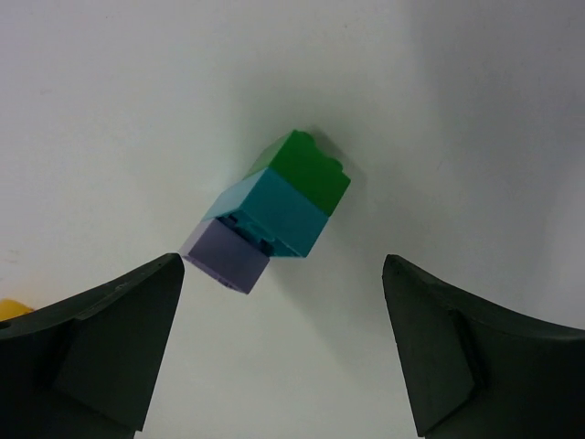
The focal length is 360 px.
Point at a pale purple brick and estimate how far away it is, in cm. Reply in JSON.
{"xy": [226, 259], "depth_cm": 14.3}
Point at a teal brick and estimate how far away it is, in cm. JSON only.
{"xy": [270, 215], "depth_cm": 12.6}
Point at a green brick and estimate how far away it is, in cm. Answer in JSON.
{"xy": [306, 170], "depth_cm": 13.2}
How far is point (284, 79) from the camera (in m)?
0.141
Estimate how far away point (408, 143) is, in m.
0.148
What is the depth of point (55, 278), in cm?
28.1
